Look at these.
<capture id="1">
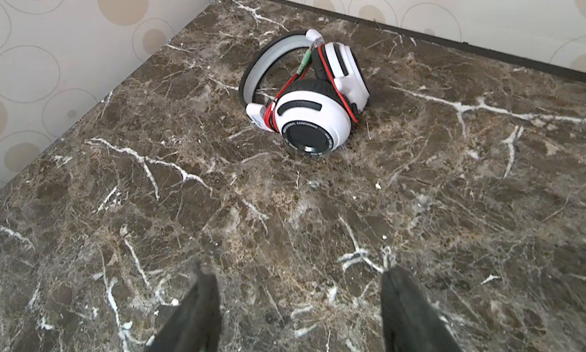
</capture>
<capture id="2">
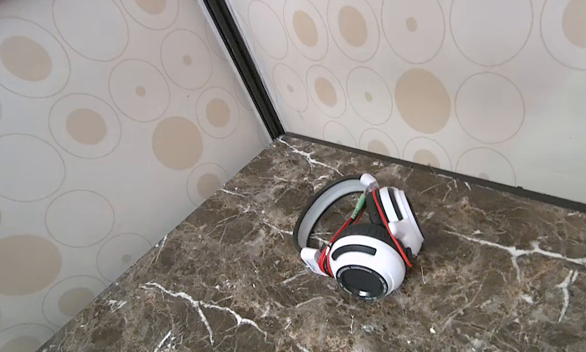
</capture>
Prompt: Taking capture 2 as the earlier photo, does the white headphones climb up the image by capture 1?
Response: Yes.

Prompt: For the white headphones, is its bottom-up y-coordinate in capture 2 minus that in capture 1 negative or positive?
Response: Negative.

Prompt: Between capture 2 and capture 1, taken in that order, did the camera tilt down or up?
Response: Down.

